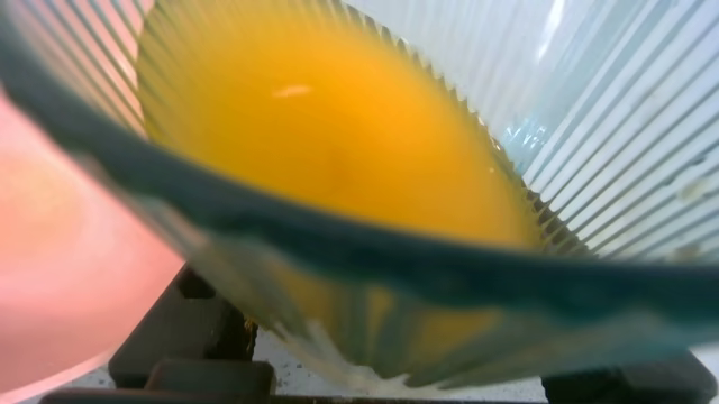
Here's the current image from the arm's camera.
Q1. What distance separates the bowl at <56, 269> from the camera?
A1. About 0.146 metres from the camera.

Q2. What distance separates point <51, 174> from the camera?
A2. About 0.158 metres from the camera.

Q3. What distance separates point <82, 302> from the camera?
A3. About 0.138 metres from the camera.

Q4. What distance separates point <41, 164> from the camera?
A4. About 0.157 metres from the camera.

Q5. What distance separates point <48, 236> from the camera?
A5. About 0.150 metres from the camera.

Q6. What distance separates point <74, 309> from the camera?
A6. About 0.134 metres from the camera.

